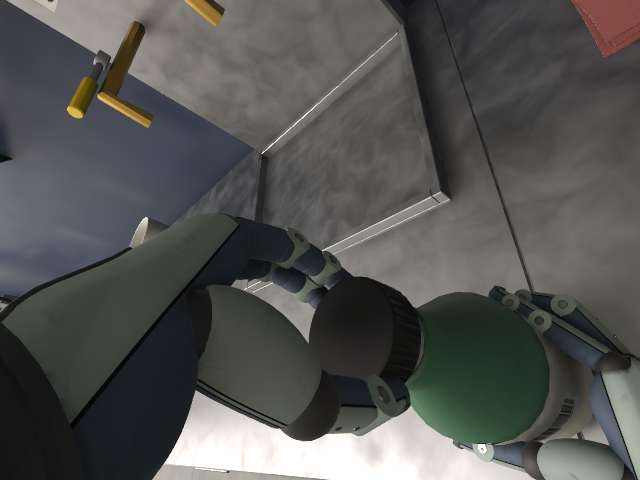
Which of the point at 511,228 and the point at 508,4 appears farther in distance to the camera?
the point at 508,4

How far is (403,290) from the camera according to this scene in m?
0.408

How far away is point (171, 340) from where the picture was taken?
0.065 metres

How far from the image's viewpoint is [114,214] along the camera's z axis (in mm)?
1164

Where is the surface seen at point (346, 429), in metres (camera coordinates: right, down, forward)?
(0.008, 0.055, 0.101)

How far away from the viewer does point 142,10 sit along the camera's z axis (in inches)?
21.16

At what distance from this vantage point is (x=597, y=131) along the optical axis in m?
0.313

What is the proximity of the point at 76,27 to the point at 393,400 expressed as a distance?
727 millimetres

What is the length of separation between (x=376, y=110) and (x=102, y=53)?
1.330 ft

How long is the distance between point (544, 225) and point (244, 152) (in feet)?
2.475

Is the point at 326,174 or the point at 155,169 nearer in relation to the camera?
the point at 326,174

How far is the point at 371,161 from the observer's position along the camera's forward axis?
1.719ft

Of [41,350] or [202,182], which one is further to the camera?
[202,182]

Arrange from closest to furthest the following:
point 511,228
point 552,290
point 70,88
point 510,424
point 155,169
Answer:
1. point 510,424
2. point 552,290
3. point 511,228
4. point 70,88
5. point 155,169

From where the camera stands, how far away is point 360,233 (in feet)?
1.519

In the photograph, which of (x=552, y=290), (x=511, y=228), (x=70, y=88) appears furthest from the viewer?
(x=70, y=88)

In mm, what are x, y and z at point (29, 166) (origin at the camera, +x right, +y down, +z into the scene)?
(-804, -203, 958)

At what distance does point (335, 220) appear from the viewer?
53.9 centimetres

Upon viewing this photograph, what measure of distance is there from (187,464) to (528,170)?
0.702 meters

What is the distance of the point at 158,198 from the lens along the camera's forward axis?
3.571ft

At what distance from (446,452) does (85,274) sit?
13.61 inches

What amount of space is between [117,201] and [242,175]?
0.489 meters

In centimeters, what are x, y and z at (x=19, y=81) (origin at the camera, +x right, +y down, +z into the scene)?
(-63.5, -33.5, 73.2)
